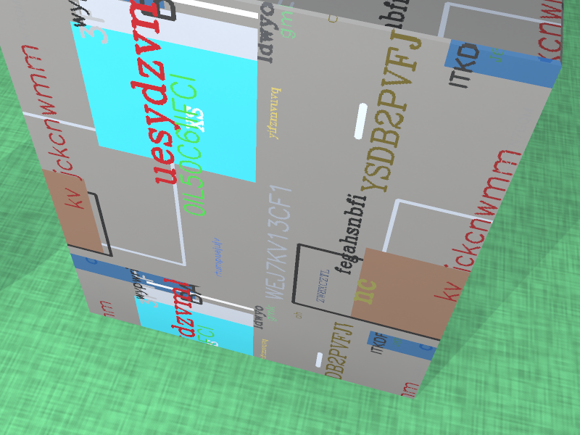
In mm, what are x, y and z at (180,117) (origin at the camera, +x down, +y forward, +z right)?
(-32, 219, -35)

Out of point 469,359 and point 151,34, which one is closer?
point 151,34

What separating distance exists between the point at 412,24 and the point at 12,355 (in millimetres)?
247

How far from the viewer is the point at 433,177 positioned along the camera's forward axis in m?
0.209

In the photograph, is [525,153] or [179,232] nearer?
[179,232]

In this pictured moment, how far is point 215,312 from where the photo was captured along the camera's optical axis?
307 mm

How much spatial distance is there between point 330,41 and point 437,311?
0.123m

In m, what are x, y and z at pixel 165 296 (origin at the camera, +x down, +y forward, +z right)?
(0.035, 0.308, -0.056)

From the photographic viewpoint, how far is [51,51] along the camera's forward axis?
212mm

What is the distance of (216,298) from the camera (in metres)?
0.297

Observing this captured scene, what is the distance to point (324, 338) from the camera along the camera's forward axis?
0.299 metres

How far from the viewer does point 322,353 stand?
1.015ft

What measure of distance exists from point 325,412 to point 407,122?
16.6 centimetres

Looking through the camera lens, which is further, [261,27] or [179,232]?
[179,232]

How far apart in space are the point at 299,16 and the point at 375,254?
9.8 centimetres

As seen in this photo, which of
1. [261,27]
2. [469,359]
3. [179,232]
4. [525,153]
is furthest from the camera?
[525,153]

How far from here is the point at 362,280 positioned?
25.9 cm

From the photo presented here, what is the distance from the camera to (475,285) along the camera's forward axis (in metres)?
0.362

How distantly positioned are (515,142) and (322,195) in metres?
0.065

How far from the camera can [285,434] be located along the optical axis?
1.006 feet

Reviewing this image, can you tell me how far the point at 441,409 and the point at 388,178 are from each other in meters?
0.149

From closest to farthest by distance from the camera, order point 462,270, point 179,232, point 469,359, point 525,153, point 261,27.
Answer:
point 261,27 → point 462,270 → point 179,232 → point 469,359 → point 525,153

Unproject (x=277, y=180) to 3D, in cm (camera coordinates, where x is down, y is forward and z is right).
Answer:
(-1.2, 22.9, -0.4)
